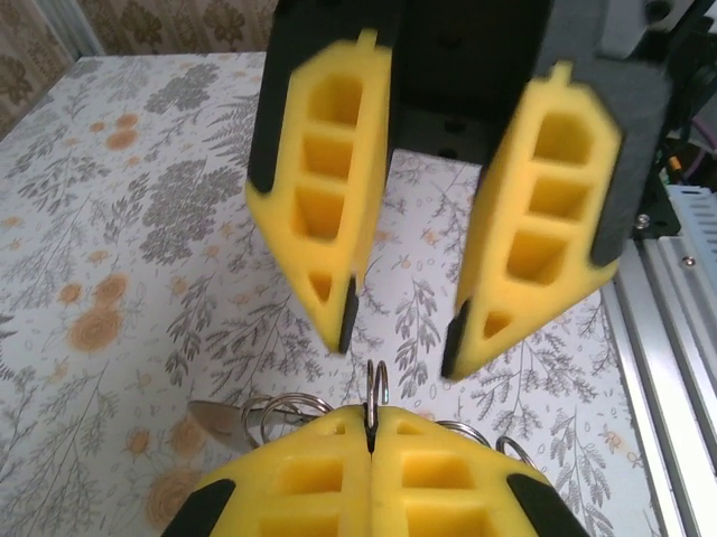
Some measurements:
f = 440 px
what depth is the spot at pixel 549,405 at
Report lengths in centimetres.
31.1 centimetres
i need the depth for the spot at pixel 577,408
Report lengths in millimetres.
308 millimetres
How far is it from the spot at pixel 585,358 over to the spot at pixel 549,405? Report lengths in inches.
2.0 inches
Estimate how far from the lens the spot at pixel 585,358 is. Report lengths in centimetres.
33.0 centimetres
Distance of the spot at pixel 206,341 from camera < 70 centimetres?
yes
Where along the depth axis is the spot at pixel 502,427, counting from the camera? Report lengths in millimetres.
304 millimetres
